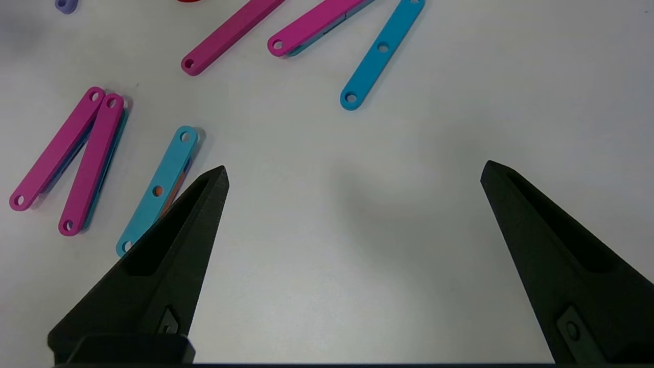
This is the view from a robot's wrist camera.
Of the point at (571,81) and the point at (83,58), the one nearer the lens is the point at (571,81).
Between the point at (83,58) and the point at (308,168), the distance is 25.5 cm.
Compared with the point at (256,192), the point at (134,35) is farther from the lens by 4.8 cm.
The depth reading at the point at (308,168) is 26.8 cm.
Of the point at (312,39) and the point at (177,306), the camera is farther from the point at (312,39).
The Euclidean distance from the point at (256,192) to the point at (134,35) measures 20.4 cm.
